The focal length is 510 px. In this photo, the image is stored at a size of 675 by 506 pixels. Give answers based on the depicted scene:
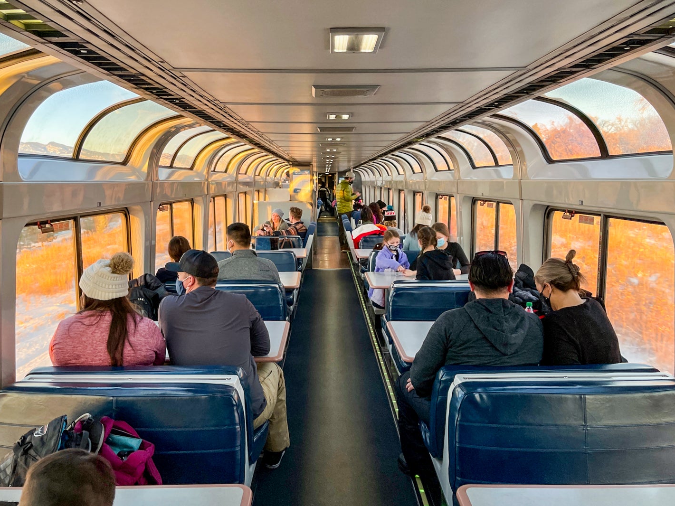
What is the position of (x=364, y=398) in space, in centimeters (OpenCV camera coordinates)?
(24, 129, 456)

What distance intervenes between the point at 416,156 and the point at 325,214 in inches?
681

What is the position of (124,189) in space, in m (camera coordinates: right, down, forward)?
(-1.94, -0.58, 4.59)

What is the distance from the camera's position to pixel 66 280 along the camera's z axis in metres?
4.04

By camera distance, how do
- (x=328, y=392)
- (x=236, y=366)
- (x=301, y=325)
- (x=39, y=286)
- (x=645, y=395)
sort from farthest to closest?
(x=301, y=325) > (x=328, y=392) > (x=39, y=286) > (x=236, y=366) > (x=645, y=395)

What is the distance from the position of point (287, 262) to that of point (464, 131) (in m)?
2.97

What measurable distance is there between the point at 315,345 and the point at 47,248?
322 centimetres

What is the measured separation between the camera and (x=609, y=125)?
3.93 metres

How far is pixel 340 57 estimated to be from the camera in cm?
235

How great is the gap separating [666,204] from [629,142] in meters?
1.01

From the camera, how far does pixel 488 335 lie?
2.57 metres

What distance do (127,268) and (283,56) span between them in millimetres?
1345

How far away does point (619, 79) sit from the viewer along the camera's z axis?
2.86 metres

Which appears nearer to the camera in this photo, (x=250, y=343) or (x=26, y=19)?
(x=26, y=19)

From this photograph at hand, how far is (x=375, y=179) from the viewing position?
21.5 metres

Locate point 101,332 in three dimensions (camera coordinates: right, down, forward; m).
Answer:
(-1.21, 0.40, 2.58)

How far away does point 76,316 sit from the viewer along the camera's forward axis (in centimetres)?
258

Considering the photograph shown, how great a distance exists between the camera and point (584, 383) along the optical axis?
7.67 feet

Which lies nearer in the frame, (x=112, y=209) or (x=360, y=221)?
(x=112, y=209)

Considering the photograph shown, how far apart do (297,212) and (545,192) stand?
21.0 feet

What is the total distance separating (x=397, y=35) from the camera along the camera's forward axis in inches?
79.4

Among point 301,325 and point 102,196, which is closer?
point 102,196

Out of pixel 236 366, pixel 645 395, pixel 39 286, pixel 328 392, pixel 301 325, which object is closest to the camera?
pixel 645 395
